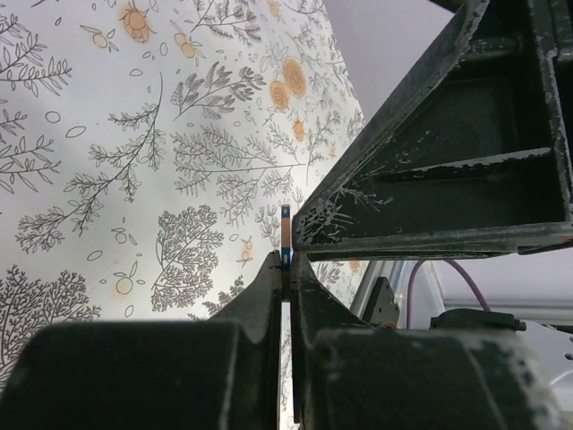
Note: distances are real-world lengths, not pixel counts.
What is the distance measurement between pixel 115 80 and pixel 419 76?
0.165 m

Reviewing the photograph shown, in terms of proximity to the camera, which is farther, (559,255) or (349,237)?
(559,255)

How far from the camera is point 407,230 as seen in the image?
11.2cm

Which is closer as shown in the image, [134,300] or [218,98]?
[134,300]

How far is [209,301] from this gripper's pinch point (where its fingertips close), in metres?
0.105

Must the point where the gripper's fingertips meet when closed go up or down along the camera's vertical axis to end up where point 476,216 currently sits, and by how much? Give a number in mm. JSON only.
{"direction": "up", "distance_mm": 20}

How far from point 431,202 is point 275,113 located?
23.4cm

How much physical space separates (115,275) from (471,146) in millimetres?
175

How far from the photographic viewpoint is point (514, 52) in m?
0.108

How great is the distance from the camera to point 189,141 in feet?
0.770

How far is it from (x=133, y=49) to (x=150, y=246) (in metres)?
0.118

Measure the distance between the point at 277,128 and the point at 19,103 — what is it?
197 mm

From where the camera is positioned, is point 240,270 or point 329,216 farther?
point 240,270

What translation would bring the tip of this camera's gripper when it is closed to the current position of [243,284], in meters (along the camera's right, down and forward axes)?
(-0.033, 0.031, 0.111)

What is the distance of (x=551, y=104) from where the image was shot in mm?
98

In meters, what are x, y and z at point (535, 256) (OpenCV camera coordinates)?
(0.408, 0.068, 0.581)

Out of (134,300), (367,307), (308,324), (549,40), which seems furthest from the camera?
(367,307)

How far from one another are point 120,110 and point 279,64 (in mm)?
184

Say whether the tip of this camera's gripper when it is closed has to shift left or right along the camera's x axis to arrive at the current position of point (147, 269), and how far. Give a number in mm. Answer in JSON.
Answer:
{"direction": "left", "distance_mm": 80}

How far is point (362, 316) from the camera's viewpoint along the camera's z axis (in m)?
0.403

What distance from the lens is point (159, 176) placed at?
0.213 metres

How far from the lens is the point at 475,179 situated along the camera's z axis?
111 mm

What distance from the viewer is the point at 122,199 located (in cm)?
19.1

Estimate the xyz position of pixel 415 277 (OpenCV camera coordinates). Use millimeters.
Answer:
(207, 102, 584)

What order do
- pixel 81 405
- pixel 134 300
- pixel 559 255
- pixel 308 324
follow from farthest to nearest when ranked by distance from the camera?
pixel 559 255, pixel 134 300, pixel 308 324, pixel 81 405

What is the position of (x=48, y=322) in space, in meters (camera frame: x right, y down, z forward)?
(-0.109, 0.048, 0.156)

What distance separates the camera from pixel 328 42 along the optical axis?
1.410ft
